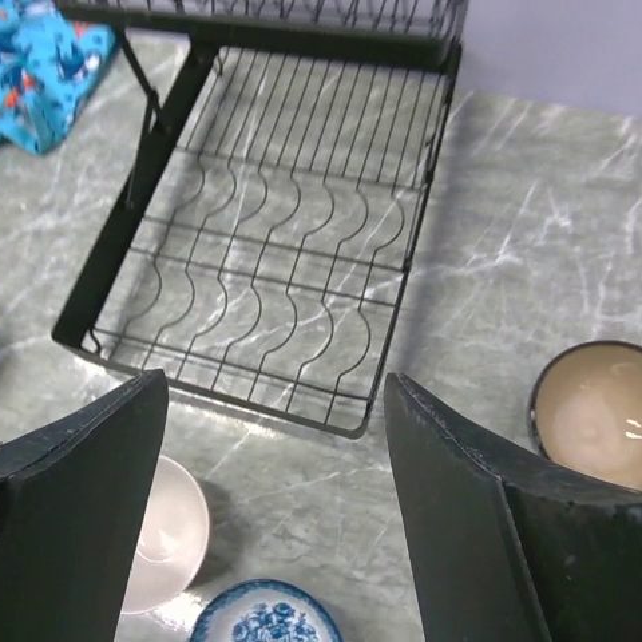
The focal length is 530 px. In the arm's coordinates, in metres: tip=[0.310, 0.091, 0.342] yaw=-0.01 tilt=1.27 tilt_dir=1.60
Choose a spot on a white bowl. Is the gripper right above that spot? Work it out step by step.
White bowl: pixel (175, 531)
Spot straight below the gripper: (343, 484)
Error right in the picture ≈ -0.147 m
Error up in the picture ≈ -0.038 m
Picture right, in the arm's axes = (cos(yaw), sin(yaw)) = (cos(-0.01), sin(-0.01)) = (1.000, -0.010)
Picture up, in the arm's axes = (-sin(yaw), cos(yaw)) = (0.010, 1.000)
Move = error right * picture right + error up * picture up = -0.147 * (1.000, -0.010) + (-0.038) * (0.010, 1.000) = (-0.147, -0.037) m
New position = tip + move = (0.310, 0.091) + (-0.147, -0.037) = (0.163, 0.054) m
Distance to move = sqrt((-0.147)^2 + (-0.037)^2) = 0.152 m
Lined up (within 0.02 m)? 0.152 >= 0.02, so no
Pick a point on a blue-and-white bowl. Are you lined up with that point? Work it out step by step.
Blue-and-white bowl: pixel (258, 609)
Spot straight below the gripper: (343, 484)
Error right in the picture ≈ -0.069 m
Error up in the picture ≈ -0.096 m
Picture right, in the arm's axes = (cos(yaw), sin(yaw)) = (cos(-0.01), sin(-0.01)) = (1.000, -0.010)
Picture up, in the arm's axes = (-sin(yaw), cos(yaw)) = (0.010, 1.000)
Move = error right * picture right + error up * picture up = -0.069 * (1.000, -0.010) + (-0.096) * (0.010, 1.000) = (-0.070, -0.095) m
New position = tip + move = (0.310, 0.091) + (-0.070, -0.095) = (0.240, -0.004) m
Distance to move = sqrt((-0.070)^2 + (-0.095)^2) = 0.118 m
Lined up (within 0.02 m)? 0.118 >= 0.02, so no
